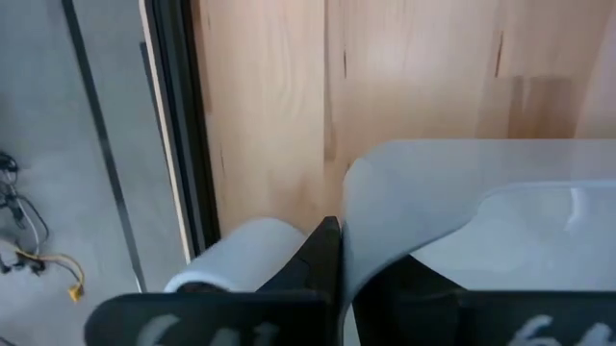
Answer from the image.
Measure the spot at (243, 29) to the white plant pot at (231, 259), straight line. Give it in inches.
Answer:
roughly 5.6 in
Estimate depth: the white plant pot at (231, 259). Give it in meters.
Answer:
The depth is 0.178 m.
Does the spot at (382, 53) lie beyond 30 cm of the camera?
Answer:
no
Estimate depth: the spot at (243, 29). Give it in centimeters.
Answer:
Roughly 19.5 cm.
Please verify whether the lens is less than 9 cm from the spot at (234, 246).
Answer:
no
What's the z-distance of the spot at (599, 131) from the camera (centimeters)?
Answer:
Maybe 14.3 cm.
